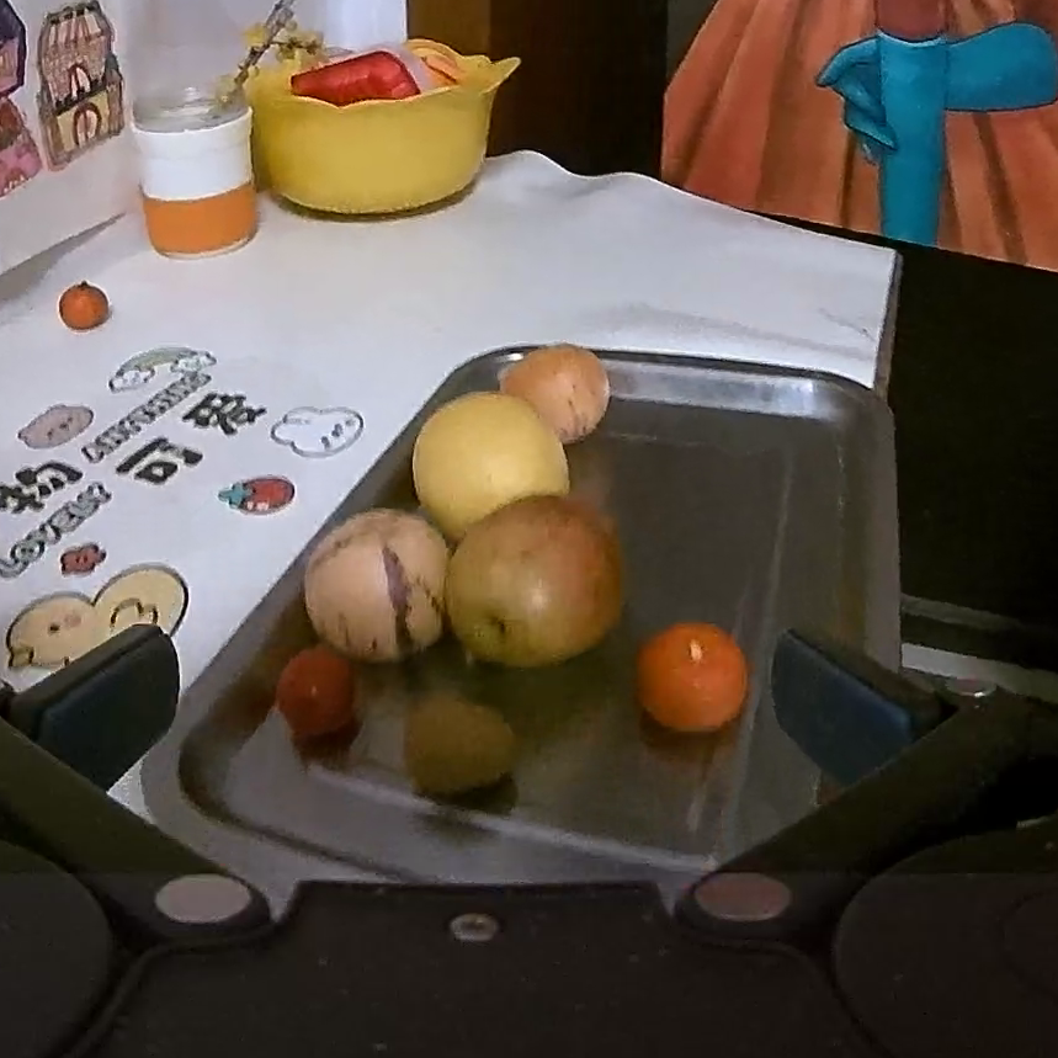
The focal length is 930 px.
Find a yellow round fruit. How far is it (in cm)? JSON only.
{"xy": [480, 455], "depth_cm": 31.7}
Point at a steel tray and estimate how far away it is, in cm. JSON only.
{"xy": [748, 483], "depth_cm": 36.4}
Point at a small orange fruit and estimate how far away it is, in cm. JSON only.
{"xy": [694, 678], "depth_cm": 24.6}
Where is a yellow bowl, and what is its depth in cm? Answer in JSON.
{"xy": [399, 154], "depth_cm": 61.0}
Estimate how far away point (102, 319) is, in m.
0.516
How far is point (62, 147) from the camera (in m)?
0.525
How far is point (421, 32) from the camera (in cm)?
75.3
